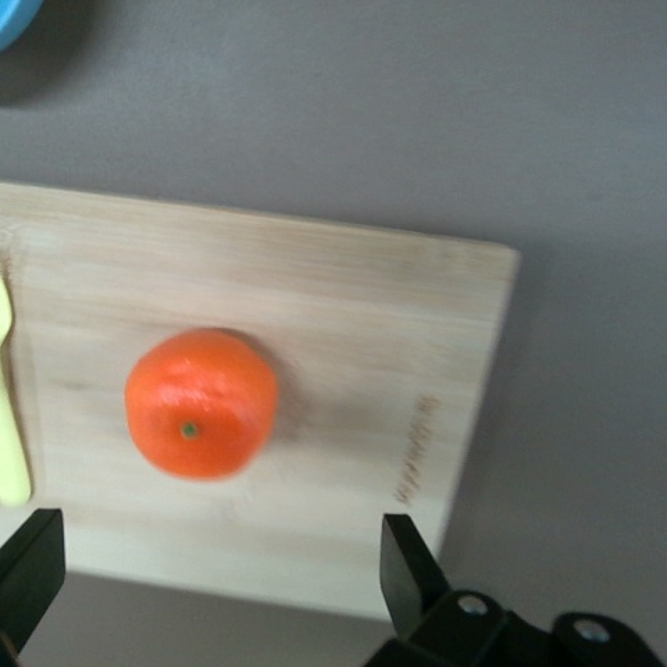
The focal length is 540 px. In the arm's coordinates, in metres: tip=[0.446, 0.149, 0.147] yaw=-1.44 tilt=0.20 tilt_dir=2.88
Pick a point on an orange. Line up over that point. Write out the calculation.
Orange: pixel (202, 392)
Going straight down, the gripper lands at: (249, 420)
Error right in the picture ≈ -0.021 m
Error up in the picture ≈ 0.015 m
Picture right, in the arm's axes = (cos(yaw), sin(yaw)) = (cos(-1.44), sin(-1.44)) = (0.130, -0.991)
Picture up, in the arm's axes = (-sin(yaw), cos(yaw)) = (0.991, 0.130)
Move = error right × picture right + error up × picture up = -0.021 × (0.130, -0.991) + 0.015 × (0.991, 0.130) = (0.012, 0.023) m
New position = tip + move = (0.446, 0.149) + (0.012, 0.023) = (0.458, 0.172) m
Length of the move = √(0.012² + 0.023²) = 0.026 m
Lined up before the move (within 0.02 m)? 0.026 ≥ 0.02, so no
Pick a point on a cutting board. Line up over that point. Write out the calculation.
Cutting board: pixel (374, 323)
Going straight down, the gripper lands at: (249, 420)
Error right in the picture ≈ 0.062 m
Error up in the picture ≈ 0.035 m
Picture right, in the arm's axes = (cos(yaw), sin(yaw)) = (cos(-1.44), sin(-1.44)) = (0.130, -0.991)
Picture up, in the arm's axes = (-sin(yaw), cos(yaw)) = (0.991, 0.130)
Move = error right × picture right + error up × picture up = 0.062 × (0.130, -0.991) + 0.035 × (0.991, 0.130) = (0.043, -0.057) m
New position = tip + move = (0.446, 0.149) + (0.043, -0.057) = (0.489, 0.092) m
Length of the move = √(0.043² + (-0.057)²) = 0.071 m
Lined up before the move (within 0.02 m)? 0.071 ≥ 0.02, so no
